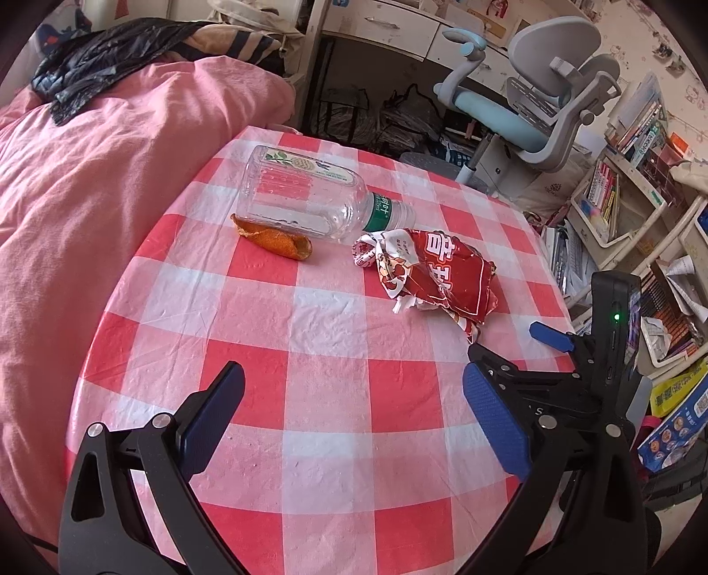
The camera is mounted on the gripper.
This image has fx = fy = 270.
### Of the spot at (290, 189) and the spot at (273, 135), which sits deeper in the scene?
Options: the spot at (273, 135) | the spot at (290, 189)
the spot at (273, 135)

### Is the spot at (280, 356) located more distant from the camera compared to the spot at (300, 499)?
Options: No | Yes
Yes

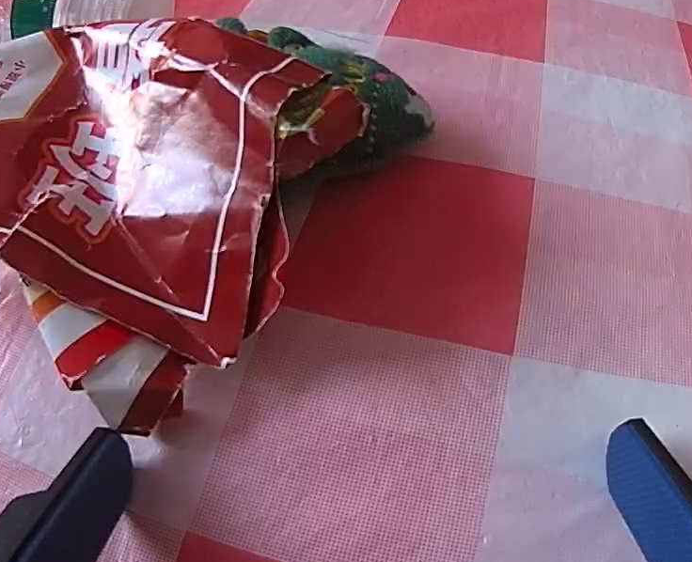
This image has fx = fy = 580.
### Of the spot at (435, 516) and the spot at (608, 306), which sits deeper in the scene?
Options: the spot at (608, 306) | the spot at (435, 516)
the spot at (608, 306)

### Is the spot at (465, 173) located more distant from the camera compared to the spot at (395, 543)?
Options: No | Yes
Yes

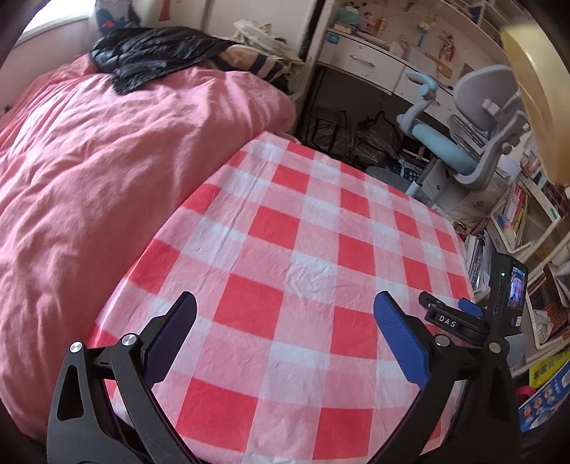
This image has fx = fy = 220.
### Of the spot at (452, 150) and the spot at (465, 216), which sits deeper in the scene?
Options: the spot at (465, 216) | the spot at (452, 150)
the spot at (465, 216)

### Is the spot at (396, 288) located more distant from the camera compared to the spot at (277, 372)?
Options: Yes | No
Yes

